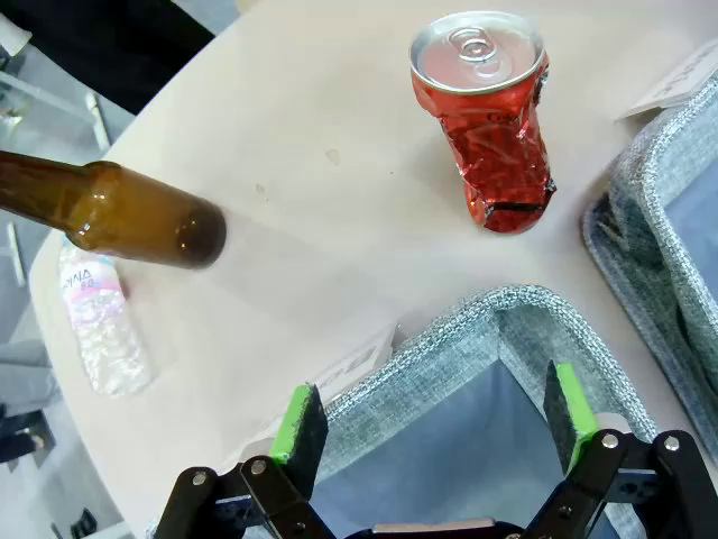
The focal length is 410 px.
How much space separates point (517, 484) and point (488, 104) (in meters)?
0.212

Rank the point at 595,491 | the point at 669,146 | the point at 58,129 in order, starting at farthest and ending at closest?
the point at 58,129
the point at 669,146
the point at 595,491

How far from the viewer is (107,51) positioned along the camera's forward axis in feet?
2.551

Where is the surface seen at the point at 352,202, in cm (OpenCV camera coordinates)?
(-0.4, -4.8, 26.7)

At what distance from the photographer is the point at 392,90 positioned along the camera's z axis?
26.7 cm

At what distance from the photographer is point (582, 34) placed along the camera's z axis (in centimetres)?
23.0

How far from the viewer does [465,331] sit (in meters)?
0.165

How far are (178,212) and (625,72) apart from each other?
0.327 meters

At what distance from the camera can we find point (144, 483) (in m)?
0.300

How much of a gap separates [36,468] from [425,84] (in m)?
2.342

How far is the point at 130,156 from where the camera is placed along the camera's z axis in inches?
13.18

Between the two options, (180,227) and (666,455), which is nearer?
(666,455)

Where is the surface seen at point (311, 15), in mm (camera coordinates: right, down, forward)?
(-41, -220, 294)

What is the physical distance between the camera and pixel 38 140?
4.845 feet

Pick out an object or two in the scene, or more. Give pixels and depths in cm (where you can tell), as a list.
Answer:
- Bottle basket (517, 310)
- squashed clear plastic bottle (102, 326)
- Plastic basket (661, 215): 12.4 cm
- crushed red can (487, 117): 13.7 cm
- table (337, 224): 26.8 cm
- brown glass bottle (123, 215)

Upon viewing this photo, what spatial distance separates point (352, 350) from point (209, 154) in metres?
0.194

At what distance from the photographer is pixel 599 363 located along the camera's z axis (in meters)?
0.137

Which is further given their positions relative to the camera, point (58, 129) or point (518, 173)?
point (58, 129)
